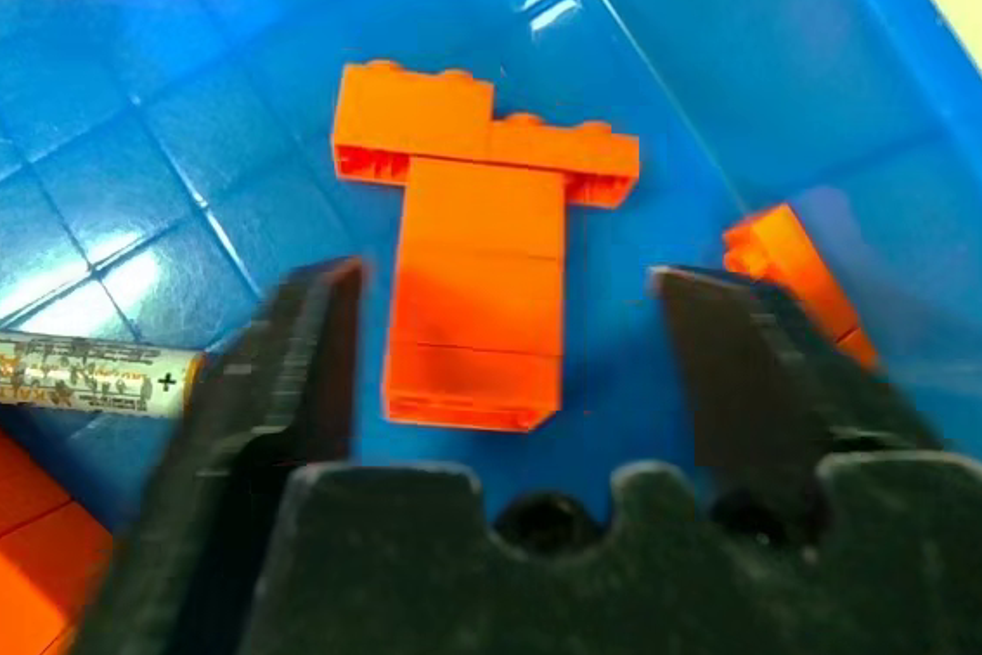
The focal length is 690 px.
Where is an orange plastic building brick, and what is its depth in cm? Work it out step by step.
Pixel: (478, 290)
Edge pixels: (450, 425), (491, 104)
Span in pixels = sqrt((491 - 450)^2 + (425 - 104)^2) = 324 px
Actual span: about 5.9 cm
Depth = focal length * actual span / span in pixels = 690 * 5.9 / 324 = 12.6 cm
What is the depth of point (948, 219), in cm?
10.3
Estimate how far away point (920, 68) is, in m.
0.095
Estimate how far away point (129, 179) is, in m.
0.136
